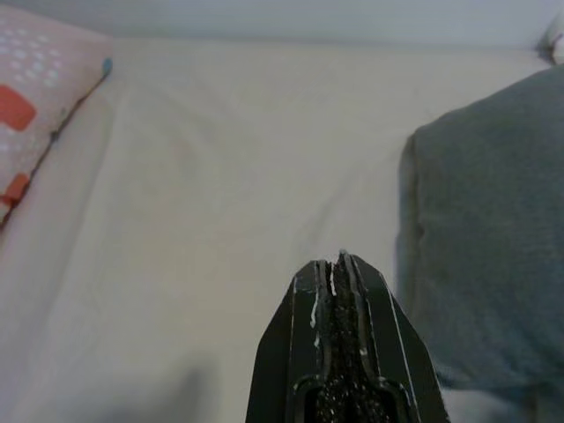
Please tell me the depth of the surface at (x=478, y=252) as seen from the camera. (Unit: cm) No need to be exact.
32 cm
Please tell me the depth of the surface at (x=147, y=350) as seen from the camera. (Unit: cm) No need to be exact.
36 cm
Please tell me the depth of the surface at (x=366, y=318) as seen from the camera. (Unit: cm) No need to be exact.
8 cm
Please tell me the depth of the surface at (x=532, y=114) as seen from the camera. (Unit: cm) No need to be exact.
37 cm
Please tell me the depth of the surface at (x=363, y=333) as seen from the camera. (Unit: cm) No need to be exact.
7 cm
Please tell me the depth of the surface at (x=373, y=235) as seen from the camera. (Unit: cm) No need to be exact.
45 cm
